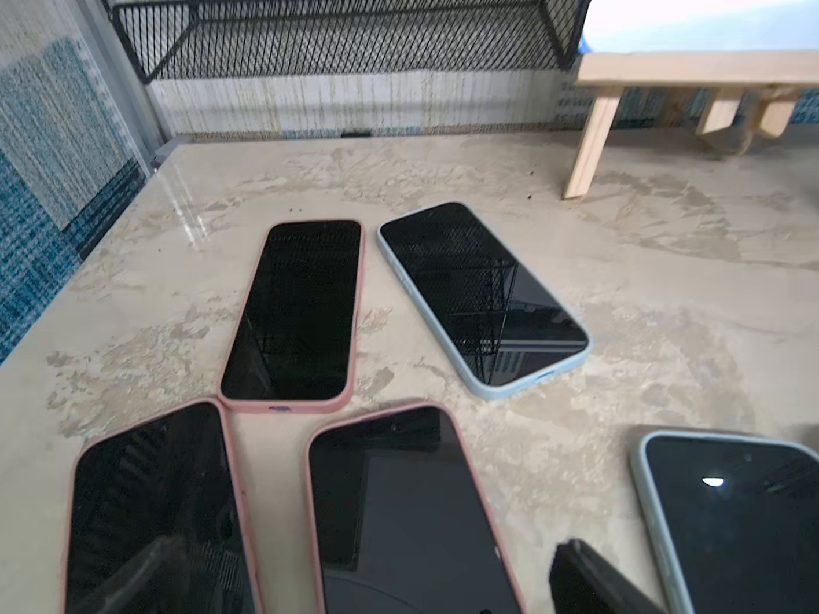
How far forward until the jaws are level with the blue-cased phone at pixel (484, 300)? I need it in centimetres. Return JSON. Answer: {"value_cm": 15.4}
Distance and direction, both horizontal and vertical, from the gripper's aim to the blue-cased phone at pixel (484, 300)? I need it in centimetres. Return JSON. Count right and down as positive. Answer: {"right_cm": 6.6, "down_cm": -0.2}
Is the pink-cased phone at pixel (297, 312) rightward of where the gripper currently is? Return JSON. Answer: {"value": false}
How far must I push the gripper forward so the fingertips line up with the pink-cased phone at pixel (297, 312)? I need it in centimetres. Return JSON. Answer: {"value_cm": 15.6}
